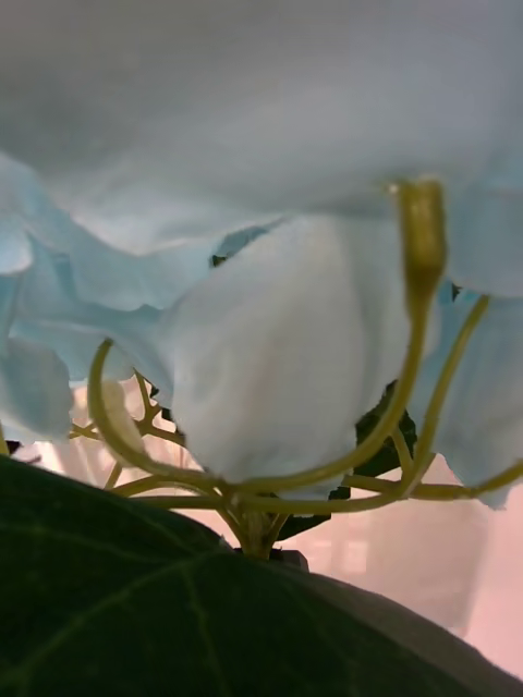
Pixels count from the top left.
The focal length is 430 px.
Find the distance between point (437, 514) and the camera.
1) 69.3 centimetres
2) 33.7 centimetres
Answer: 2
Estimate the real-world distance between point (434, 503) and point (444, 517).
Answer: 1.4 centimetres
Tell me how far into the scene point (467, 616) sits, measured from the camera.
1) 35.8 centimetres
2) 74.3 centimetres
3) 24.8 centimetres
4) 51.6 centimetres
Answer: 1
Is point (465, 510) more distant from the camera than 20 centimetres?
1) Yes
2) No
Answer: 1
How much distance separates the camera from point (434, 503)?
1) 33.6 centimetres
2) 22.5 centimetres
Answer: 1
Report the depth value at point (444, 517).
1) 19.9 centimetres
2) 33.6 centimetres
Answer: 2
